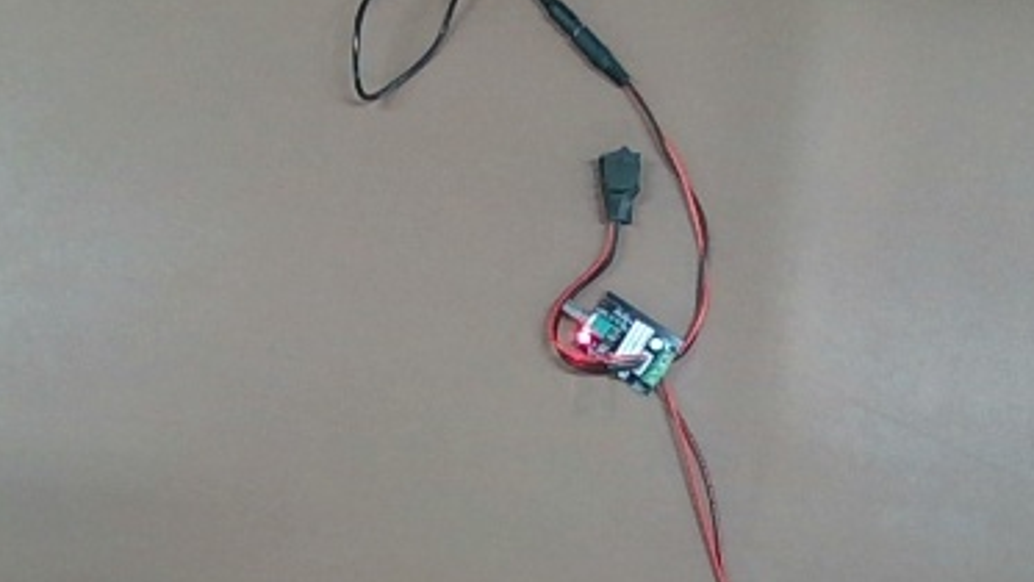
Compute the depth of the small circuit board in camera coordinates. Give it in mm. Close to 566mm.
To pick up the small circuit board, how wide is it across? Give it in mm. 36mm, roughly.
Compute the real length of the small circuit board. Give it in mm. It comes to about 53mm.
